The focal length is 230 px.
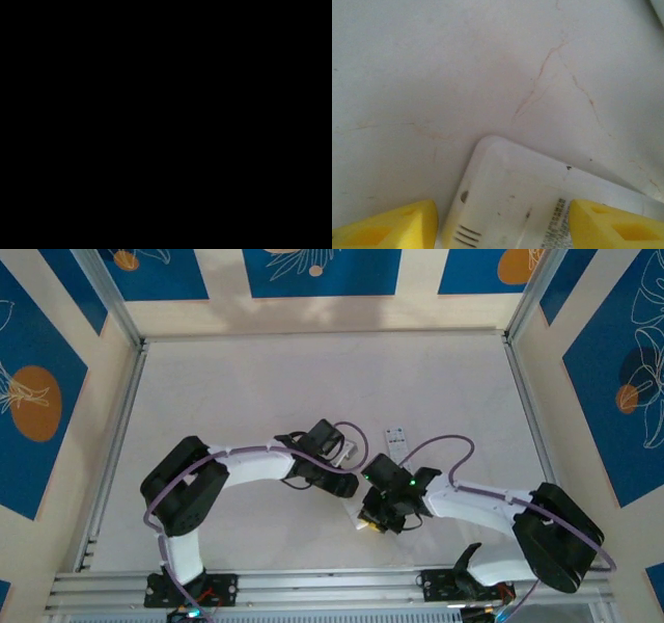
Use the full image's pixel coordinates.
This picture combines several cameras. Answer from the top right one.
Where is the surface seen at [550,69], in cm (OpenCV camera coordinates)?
(2.5, -2.6, 10.7)

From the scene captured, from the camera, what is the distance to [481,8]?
0.093m

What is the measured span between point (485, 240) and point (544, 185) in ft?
0.099

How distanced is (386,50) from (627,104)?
0.123 metres

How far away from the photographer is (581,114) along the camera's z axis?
0.379 feet

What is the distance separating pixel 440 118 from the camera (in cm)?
9.1

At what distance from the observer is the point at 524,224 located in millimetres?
85

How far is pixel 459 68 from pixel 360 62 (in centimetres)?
3.5

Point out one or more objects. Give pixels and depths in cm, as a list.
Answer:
- held remote [511, 219]: 8.4 cm

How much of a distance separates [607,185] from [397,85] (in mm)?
101

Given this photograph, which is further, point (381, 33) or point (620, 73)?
point (620, 73)

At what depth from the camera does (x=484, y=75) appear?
0.096m

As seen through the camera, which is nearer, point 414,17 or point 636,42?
point 414,17

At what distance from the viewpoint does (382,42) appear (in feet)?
0.267

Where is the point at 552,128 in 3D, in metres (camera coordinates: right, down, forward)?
(0.027, 0.002, 0.110)

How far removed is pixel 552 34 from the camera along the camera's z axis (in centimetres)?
10.5

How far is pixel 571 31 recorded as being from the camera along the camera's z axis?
109 mm
